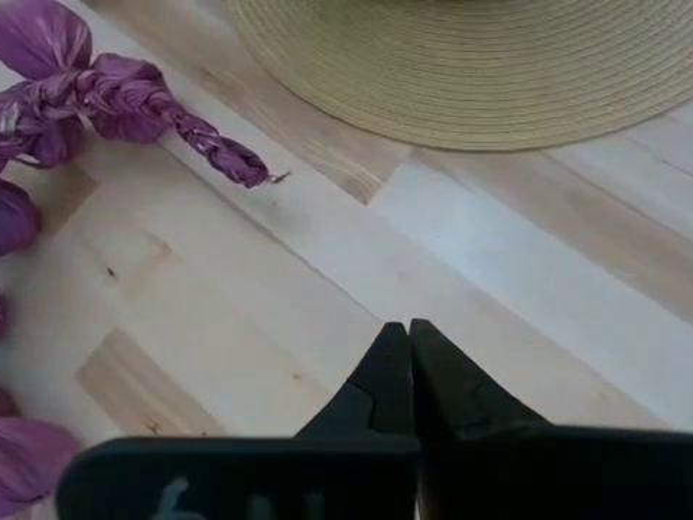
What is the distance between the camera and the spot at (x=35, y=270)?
11.4 inches
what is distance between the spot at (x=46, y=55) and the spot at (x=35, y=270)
5.0 inches
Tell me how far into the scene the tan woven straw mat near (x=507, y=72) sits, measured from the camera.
10.4 inches
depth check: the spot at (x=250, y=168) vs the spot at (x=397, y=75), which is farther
The spot at (x=397, y=75)
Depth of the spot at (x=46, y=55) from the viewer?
9.9 inches
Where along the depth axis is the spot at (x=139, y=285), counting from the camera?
10.7 inches
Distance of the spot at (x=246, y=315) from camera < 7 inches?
No
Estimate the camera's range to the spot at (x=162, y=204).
11.2 inches
